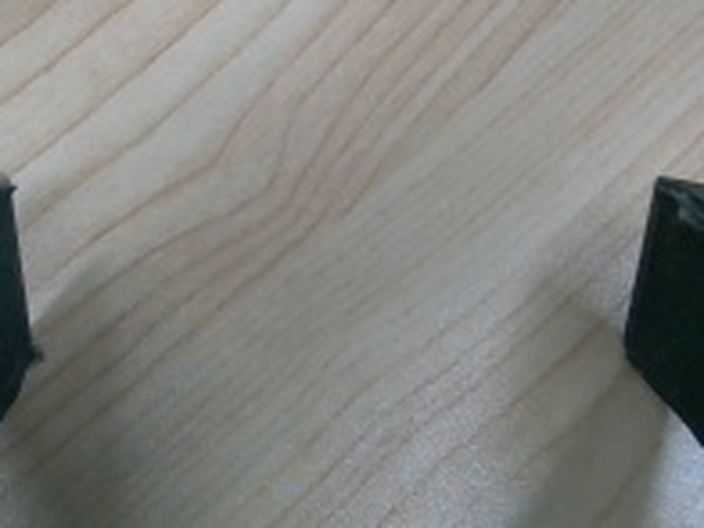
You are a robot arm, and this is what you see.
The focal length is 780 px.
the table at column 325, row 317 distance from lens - 0.103 m
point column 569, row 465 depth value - 0.099 m
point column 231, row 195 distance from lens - 0.109 m
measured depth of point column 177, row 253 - 0.105 m
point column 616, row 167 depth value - 0.117 m
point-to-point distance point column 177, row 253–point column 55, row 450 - 0.030 m
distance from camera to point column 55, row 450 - 0.093 m
